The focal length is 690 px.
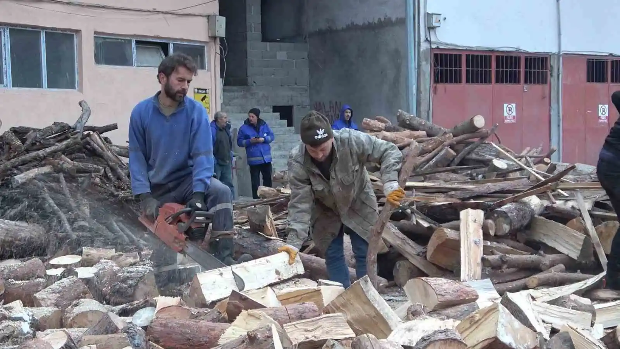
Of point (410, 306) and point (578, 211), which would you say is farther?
point (578, 211)

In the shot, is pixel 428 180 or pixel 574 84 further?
pixel 574 84

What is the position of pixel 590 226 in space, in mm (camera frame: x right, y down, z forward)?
(2634, 489, 6438)

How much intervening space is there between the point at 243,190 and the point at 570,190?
778cm

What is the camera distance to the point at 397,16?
13.9m

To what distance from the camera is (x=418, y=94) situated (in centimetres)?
1365

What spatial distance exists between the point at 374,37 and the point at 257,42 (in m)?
2.67

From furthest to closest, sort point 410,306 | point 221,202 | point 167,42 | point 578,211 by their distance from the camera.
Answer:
point 167,42 > point 578,211 > point 221,202 > point 410,306

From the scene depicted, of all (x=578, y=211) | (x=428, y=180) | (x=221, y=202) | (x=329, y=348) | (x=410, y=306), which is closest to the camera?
(x=329, y=348)

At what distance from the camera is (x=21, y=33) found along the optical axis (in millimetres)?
10469

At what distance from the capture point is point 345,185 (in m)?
5.01

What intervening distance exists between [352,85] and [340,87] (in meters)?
0.40

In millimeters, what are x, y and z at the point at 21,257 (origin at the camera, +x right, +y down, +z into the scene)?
(-2823, 810, 6715)

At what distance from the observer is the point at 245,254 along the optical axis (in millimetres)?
5699

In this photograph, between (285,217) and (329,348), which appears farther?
(285,217)

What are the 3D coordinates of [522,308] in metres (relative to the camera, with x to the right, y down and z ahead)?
(1.23, 0.77, 3.96)

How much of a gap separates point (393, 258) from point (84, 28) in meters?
6.91

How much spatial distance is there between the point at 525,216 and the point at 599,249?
0.71 metres

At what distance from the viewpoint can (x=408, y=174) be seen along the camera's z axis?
15.2 feet

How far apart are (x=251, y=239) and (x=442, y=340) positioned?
3.65m

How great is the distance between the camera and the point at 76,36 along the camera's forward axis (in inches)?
434

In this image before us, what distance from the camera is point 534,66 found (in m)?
15.7

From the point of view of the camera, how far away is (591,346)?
363cm
